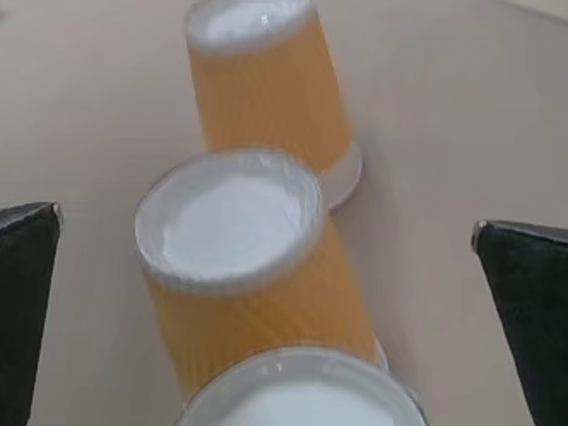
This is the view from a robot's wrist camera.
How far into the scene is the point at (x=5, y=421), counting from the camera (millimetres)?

~74 millimetres

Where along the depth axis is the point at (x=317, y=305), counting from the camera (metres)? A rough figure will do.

~0.18 metres

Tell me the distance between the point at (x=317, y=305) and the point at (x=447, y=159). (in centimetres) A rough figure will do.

~15 centimetres

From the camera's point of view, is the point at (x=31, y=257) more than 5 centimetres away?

Yes

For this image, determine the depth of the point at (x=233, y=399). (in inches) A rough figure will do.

~6 inches

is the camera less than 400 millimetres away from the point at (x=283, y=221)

Yes

